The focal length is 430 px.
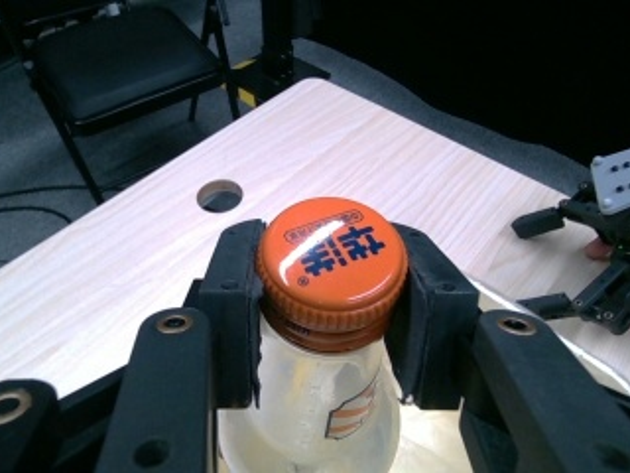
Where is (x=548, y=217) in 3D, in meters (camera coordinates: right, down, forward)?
(0.214, -0.017, 0.408)

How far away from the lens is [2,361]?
0.33 meters

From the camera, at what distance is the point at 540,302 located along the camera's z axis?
352 millimetres

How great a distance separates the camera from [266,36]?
1.56m

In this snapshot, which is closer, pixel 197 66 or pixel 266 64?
pixel 197 66

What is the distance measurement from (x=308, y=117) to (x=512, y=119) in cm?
101.9

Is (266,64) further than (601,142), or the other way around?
(266,64)

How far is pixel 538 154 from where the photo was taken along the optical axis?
137.0 cm

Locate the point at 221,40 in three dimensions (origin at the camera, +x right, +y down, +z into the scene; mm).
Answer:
(-236, -492, 1055)

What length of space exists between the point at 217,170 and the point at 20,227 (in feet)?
3.56

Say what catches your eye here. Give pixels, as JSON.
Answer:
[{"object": "orange cap", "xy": [331, 259]}]

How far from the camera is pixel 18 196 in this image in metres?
1.30

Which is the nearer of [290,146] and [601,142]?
[290,146]

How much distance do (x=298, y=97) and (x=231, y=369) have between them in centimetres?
53.8

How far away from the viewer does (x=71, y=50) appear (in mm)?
1027

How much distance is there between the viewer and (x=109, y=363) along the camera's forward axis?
33.4 cm

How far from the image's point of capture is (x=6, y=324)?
1.154 feet

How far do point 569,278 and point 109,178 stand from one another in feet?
4.37
